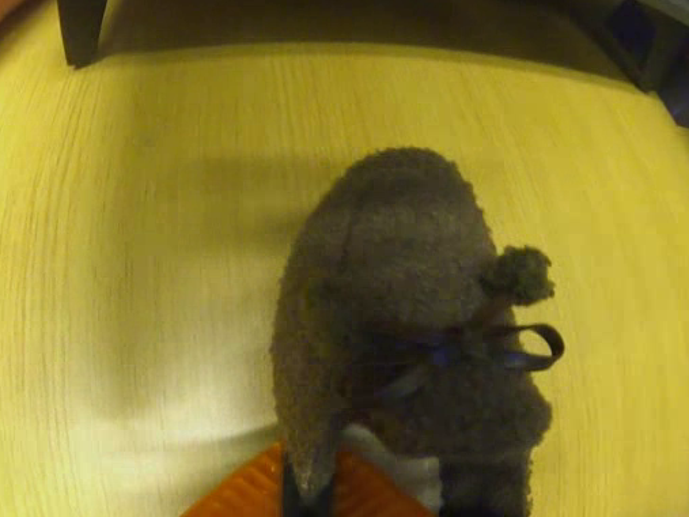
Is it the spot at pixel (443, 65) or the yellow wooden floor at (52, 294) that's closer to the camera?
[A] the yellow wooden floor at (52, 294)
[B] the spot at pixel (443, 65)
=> A
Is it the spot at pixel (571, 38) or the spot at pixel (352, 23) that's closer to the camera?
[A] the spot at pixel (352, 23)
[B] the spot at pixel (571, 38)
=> A
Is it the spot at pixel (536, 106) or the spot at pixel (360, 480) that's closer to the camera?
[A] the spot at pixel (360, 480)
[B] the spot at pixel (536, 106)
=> A
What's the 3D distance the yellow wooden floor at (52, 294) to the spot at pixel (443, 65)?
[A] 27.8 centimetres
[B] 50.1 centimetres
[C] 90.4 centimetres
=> A
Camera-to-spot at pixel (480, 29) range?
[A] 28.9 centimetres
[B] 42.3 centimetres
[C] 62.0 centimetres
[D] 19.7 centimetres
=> A
